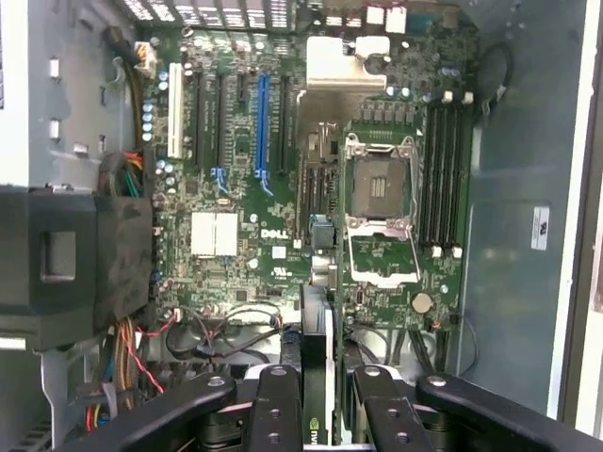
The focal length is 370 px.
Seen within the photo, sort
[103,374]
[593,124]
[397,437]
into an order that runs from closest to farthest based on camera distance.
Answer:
[397,437]
[593,124]
[103,374]

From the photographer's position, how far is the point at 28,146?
21.5 centimetres

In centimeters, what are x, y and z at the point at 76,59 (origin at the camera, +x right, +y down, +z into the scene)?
(-15.8, -12.1, 25.9)

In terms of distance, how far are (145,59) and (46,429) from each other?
1.124 ft

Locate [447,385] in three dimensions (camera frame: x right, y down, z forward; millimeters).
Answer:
(38, 41, 96)

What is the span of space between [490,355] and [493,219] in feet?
0.384

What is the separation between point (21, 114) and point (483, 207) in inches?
14.16

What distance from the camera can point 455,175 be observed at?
0.365 metres

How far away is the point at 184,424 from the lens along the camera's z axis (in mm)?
85

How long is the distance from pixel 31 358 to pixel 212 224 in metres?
0.174

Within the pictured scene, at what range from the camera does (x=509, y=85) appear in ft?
1.012

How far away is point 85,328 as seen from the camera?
0.809ft

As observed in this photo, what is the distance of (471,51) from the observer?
360mm

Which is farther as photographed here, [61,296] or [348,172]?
[348,172]

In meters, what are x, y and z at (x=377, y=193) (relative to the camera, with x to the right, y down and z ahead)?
(0.075, -0.036, 0.365)

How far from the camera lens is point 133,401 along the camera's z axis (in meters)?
0.262

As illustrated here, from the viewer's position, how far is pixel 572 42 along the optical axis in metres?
0.228

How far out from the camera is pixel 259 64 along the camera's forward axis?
354 mm

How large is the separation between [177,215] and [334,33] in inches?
9.07

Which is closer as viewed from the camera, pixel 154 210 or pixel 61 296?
pixel 61 296

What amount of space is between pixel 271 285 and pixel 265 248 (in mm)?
38

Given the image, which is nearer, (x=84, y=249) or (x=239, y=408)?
(x=239, y=408)

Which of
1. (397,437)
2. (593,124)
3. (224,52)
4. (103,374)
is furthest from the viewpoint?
(224,52)
